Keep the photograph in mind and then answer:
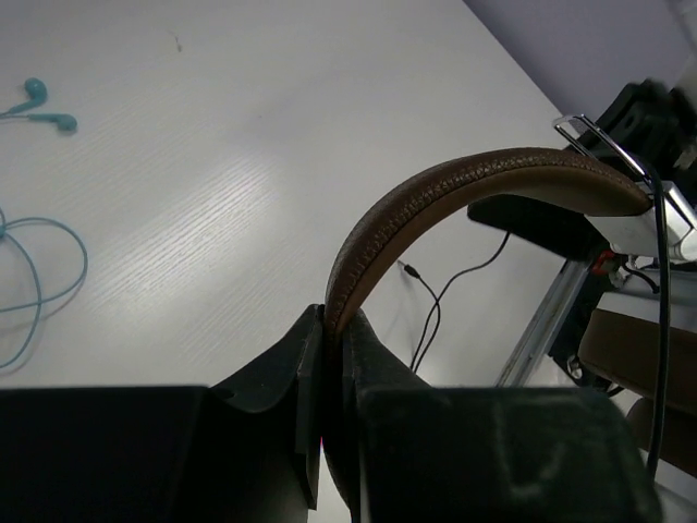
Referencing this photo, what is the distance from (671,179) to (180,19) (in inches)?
18.72

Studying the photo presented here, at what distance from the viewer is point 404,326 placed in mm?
458

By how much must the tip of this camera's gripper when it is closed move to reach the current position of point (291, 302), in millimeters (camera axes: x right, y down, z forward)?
(-53, 17, 265)

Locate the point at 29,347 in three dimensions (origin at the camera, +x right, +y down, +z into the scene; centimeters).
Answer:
(-24.4, 6.0, 31.9)

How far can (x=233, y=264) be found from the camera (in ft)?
1.32

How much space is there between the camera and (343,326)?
12.0 centimetres

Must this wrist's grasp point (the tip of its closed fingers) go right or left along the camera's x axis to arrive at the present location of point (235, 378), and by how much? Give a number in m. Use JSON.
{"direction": "left", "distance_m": 0.017}

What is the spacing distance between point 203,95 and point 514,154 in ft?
1.31

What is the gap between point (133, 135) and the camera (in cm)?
39.6

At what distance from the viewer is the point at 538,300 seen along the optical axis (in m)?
0.55

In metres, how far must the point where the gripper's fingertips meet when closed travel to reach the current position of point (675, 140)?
0.20

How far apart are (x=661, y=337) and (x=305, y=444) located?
0.438 ft

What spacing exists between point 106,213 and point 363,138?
0.29m

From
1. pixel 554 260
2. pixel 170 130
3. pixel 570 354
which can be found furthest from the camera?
pixel 554 260

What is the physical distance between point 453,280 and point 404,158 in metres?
0.16

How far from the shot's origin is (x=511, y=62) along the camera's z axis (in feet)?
2.22

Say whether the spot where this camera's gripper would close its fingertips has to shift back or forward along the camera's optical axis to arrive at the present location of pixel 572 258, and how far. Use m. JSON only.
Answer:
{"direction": "forward", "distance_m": 0.135}

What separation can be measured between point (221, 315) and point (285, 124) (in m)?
0.22

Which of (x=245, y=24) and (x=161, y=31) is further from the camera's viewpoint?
(x=245, y=24)

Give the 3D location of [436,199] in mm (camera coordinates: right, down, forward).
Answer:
(24, -19, 120)

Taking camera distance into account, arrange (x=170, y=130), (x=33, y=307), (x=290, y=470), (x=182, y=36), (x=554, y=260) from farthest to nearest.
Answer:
(x=554, y=260), (x=182, y=36), (x=170, y=130), (x=33, y=307), (x=290, y=470)

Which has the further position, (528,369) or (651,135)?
(528,369)

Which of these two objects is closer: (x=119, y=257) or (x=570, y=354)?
(x=119, y=257)

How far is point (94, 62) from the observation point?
0.40m

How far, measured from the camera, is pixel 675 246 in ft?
0.48

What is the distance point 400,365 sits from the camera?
0.09 meters

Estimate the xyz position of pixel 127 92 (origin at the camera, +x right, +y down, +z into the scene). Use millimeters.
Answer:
(-215, -169, 406)
